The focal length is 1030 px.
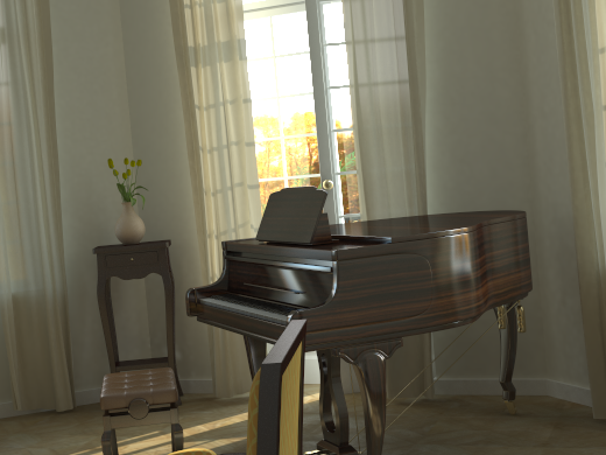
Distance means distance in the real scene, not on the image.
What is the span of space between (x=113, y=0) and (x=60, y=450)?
3246 millimetres

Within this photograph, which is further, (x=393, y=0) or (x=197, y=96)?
(x=197, y=96)

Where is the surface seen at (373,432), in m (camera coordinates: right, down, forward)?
(0.31, 0.92, 4.70)

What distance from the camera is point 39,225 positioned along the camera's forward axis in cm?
699

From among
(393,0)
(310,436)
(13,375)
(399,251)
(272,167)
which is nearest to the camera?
(399,251)

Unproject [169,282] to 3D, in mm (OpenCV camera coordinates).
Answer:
(-911, 377, 7021)

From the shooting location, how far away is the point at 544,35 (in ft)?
20.4

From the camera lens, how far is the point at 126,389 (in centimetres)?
490

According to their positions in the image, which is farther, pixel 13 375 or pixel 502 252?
pixel 13 375

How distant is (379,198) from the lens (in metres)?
6.60

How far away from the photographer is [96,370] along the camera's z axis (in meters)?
7.39

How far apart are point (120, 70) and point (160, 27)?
437mm

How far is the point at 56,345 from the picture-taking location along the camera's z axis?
706 centimetres

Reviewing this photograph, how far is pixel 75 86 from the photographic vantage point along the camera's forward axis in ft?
23.9

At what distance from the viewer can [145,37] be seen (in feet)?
24.2

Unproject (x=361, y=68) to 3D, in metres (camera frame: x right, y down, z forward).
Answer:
(0.37, -1.01, 6.58)

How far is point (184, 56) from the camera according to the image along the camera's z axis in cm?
711

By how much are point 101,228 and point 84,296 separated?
508 mm

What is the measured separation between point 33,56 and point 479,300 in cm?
366

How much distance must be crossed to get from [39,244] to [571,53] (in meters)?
3.67

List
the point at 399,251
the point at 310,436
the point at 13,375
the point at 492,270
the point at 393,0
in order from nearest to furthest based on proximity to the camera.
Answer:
1. the point at 399,251
2. the point at 492,270
3. the point at 310,436
4. the point at 393,0
5. the point at 13,375

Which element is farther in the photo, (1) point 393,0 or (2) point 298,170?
(2) point 298,170

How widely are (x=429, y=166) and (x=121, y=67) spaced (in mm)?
2378
